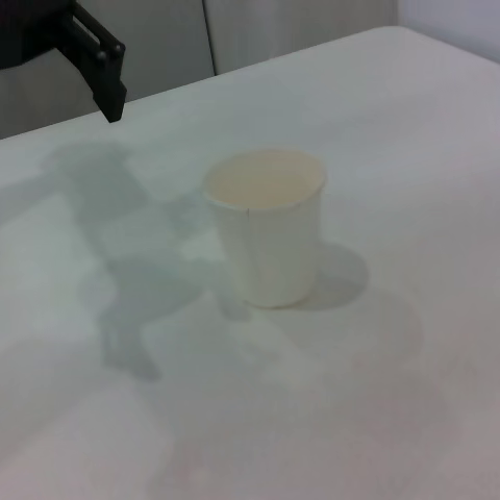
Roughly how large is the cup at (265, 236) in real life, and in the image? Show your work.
True span ≈ 10.0 cm
Edge pixels: (265, 150), (265, 307)
Apparent span = 307 − 150 = 157 px
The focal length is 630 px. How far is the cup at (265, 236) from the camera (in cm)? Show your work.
Distance = focal length × true span ÷ apparent span = 630 × 10.0 ÷ 157 = 40.1 cm
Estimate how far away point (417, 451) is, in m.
0.300
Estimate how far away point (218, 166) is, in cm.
39.6
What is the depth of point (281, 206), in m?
0.344
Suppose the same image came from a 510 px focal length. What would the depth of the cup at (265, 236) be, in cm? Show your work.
Distance = focal length × true span ÷ apparent span = 510 × 10.0 ÷ 157 = 32.5 cm
